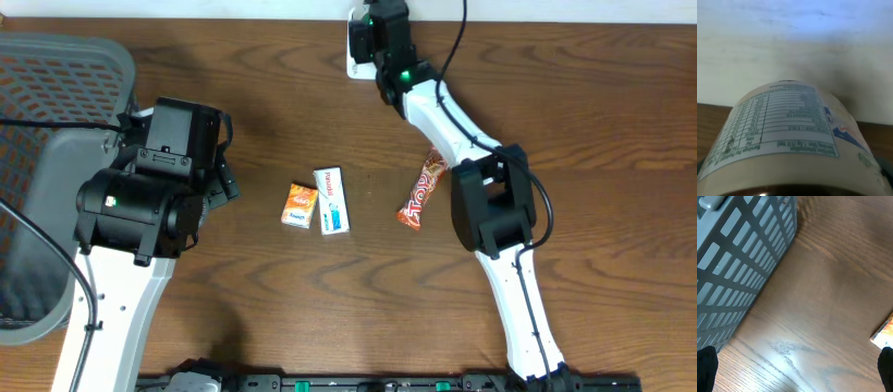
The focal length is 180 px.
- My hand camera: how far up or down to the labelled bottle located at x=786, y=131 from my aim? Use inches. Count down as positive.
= -1.3
